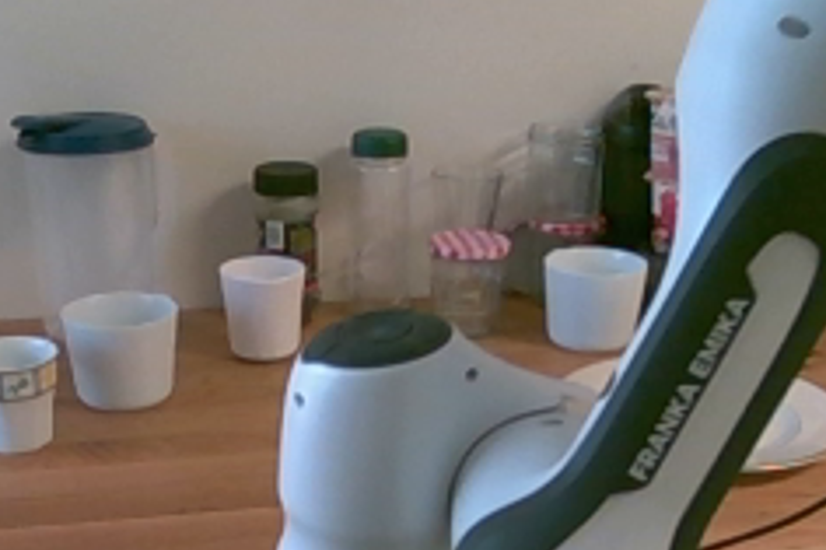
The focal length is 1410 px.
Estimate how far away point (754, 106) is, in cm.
54.0
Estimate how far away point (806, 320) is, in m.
0.541
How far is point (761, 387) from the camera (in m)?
0.548
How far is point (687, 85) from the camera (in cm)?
57.8
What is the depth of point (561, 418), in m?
0.653
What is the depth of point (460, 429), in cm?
65.6
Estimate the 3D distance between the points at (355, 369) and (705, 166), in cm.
17.5
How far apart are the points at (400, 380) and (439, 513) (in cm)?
7.5
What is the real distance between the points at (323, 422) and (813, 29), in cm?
26.0
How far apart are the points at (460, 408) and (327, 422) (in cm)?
6.2
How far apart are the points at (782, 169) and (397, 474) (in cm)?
21.6
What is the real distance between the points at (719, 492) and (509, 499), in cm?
8.7
